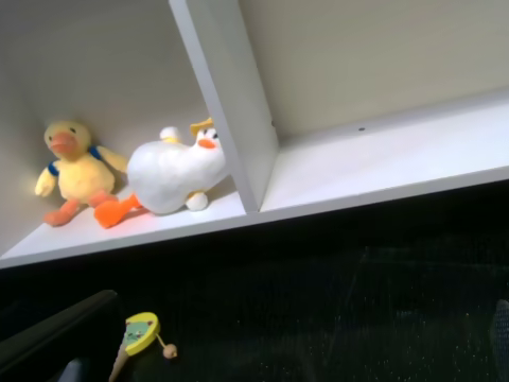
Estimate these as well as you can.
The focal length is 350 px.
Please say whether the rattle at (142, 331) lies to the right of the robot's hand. no
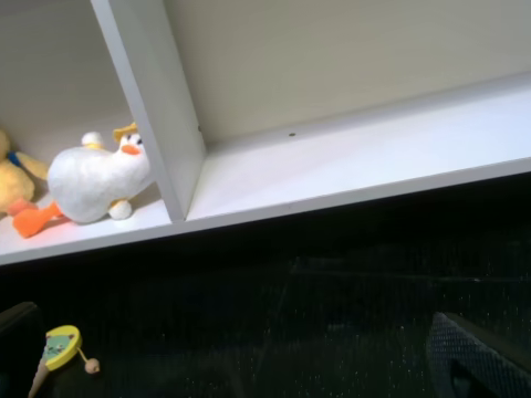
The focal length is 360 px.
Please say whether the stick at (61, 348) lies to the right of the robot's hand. no
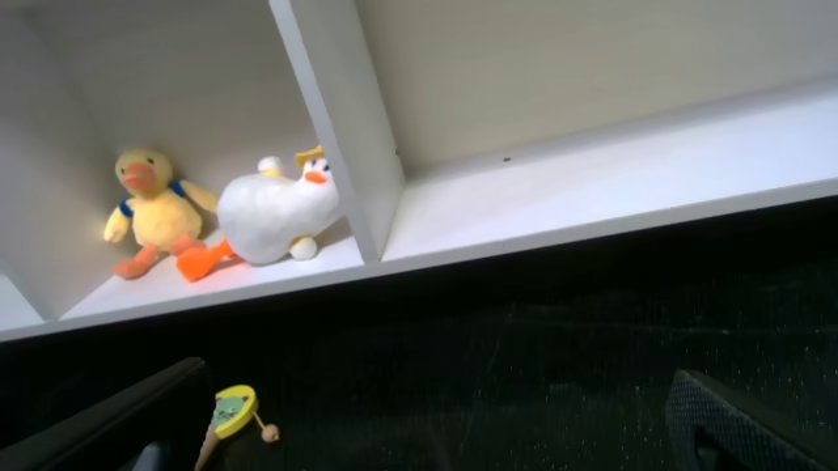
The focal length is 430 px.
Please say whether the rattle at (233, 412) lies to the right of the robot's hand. no
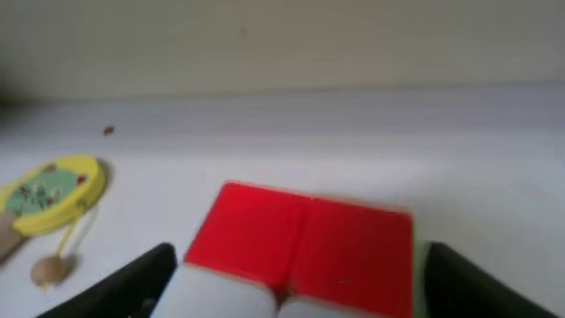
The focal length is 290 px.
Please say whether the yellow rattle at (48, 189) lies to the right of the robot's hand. no
